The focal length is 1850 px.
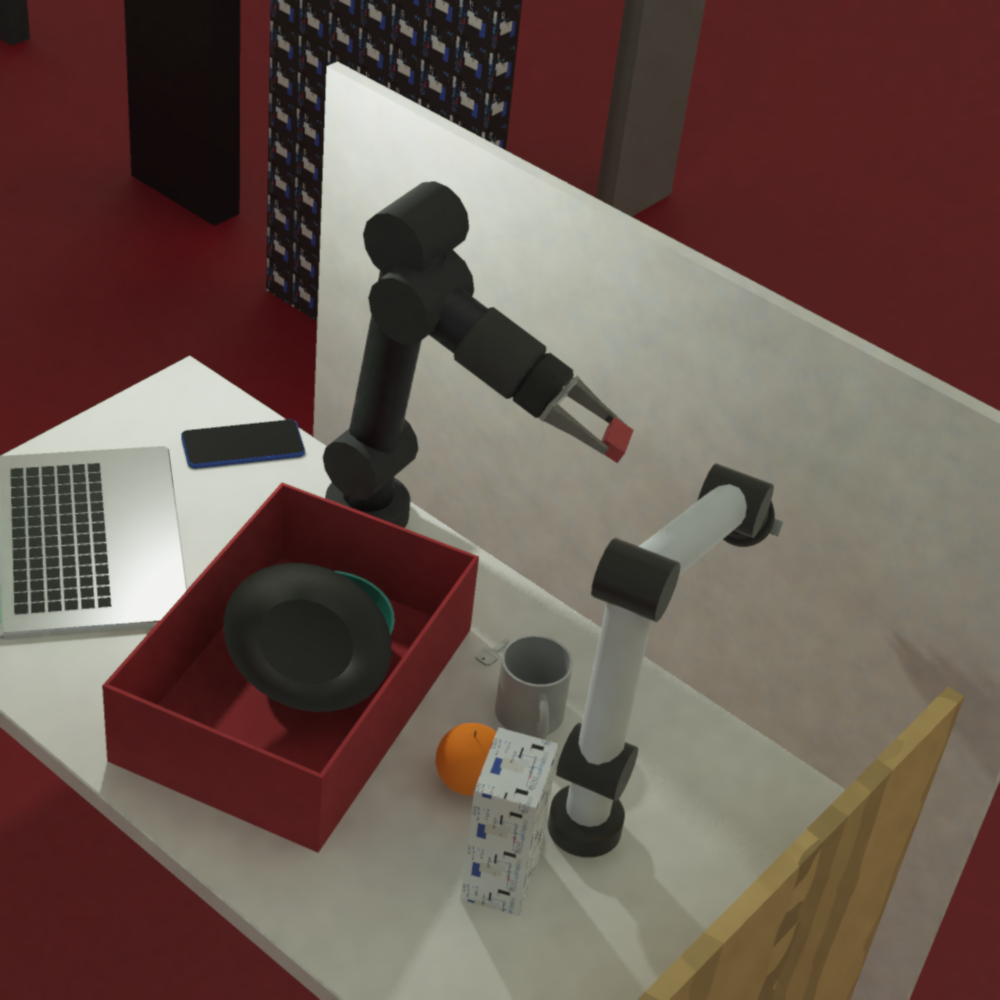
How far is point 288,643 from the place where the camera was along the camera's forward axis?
2.051m

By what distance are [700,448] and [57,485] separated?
814mm

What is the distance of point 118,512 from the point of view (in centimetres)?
229.5

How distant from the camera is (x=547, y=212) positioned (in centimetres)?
235.5

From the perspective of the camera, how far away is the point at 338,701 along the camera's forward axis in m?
2.017

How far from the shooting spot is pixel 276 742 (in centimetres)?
204.8

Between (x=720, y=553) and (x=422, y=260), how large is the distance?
2.153 ft

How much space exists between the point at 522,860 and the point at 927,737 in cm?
42.8

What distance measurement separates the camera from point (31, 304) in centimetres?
402.6

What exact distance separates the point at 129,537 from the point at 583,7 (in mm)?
3513

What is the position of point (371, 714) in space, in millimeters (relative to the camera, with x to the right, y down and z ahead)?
(-135, 226, 1950)

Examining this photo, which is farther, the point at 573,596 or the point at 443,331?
the point at 573,596

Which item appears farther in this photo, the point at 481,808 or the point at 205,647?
the point at 205,647

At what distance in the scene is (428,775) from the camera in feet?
6.684

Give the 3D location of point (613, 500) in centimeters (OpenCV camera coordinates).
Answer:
(15.5, 0.1, 252.2)

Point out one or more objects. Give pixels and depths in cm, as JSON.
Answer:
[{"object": "phone", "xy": [242, 443], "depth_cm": 242.4}, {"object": "box", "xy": [508, 821], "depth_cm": 181.7}]

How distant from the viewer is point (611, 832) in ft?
6.423

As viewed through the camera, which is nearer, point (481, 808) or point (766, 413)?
point (481, 808)
